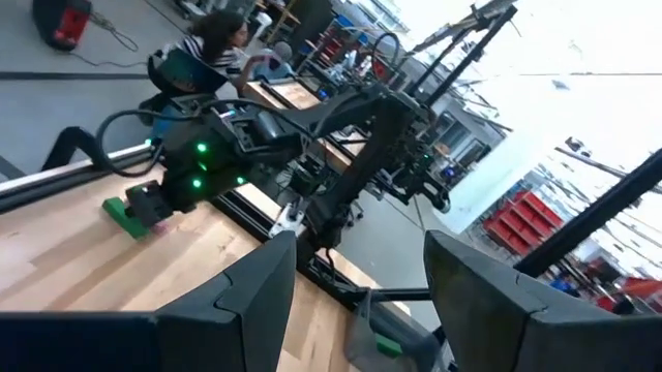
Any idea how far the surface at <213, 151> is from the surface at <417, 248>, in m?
4.10 metres
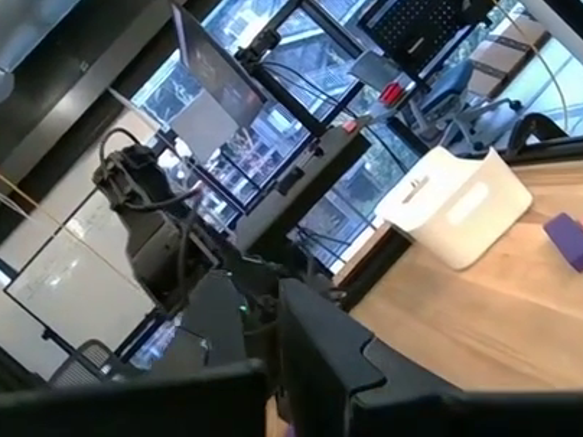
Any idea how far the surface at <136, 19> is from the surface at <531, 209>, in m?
3.60 metres
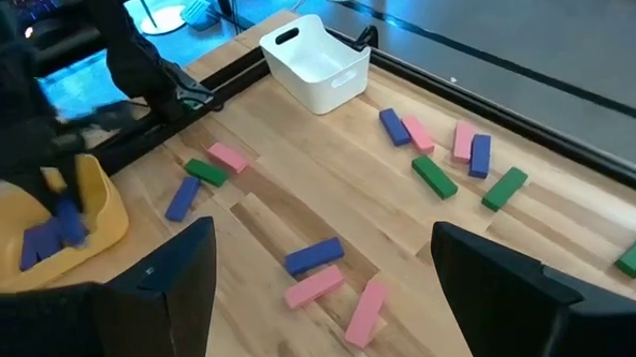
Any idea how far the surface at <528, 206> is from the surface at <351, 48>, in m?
0.40 metres
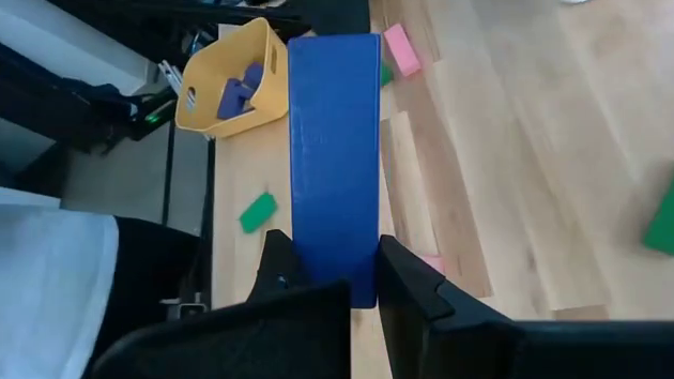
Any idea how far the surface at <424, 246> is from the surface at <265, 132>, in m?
0.33 metres
